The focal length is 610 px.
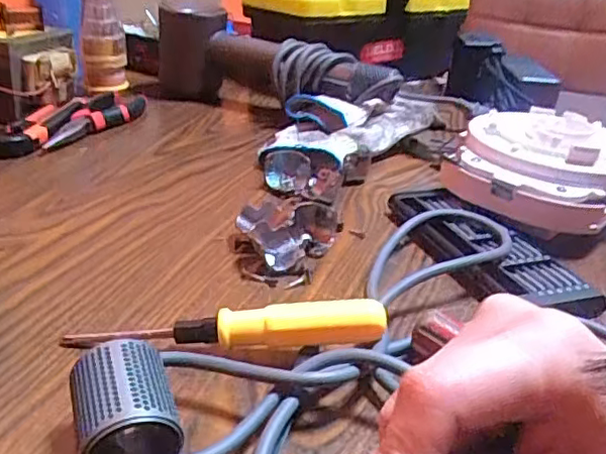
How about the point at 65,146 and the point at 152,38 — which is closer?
the point at 65,146

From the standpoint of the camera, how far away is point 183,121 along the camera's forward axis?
2.047ft

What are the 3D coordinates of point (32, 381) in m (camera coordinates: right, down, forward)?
(-0.126, 0.072, 0.282)

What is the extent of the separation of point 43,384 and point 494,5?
118.0cm

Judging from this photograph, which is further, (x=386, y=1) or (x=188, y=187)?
(x=386, y=1)

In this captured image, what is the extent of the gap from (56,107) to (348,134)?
0.929 ft

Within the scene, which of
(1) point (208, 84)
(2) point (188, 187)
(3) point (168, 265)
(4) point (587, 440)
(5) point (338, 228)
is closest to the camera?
(4) point (587, 440)

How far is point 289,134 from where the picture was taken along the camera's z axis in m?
0.58

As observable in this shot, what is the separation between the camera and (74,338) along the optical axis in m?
0.30

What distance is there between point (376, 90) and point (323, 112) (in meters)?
0.06

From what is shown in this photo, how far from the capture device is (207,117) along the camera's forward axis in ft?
2.08

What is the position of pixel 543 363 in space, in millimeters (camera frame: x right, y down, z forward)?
(60, 34, 153)

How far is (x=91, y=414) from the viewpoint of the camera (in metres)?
0.22

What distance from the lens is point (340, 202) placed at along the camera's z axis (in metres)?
0.49

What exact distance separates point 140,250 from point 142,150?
0.18 m

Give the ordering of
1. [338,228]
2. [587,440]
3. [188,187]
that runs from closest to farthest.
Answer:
[587,440] → [338,228] → [188,187]

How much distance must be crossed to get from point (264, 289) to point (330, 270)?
4.9cm

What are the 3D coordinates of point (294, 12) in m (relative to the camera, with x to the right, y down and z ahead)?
(-0.010, -0.243, 0.690)

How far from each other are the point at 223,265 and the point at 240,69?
0.37m

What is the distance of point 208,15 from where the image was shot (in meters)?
0.66

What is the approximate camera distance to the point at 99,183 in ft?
1.56

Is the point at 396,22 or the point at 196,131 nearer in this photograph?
the point at 196,131

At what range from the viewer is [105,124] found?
1.911 feet
